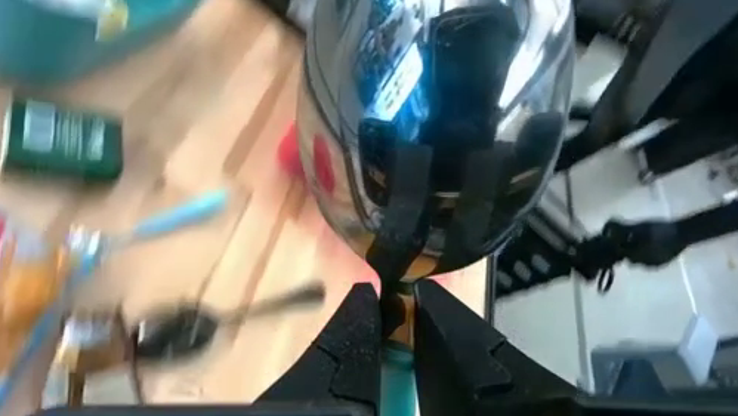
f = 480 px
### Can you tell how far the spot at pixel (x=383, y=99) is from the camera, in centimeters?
Approx. 8.0 cm

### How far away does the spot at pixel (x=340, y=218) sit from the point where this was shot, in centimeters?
Approx. 9.1 cm

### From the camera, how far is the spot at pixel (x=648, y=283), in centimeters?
Approx. 360.4 cm

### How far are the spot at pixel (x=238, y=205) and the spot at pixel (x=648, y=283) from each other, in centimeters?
Approx. 385.4 cm

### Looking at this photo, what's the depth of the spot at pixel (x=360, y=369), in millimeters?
Approx. 66 mm

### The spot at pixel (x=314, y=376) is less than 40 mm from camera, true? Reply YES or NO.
NO

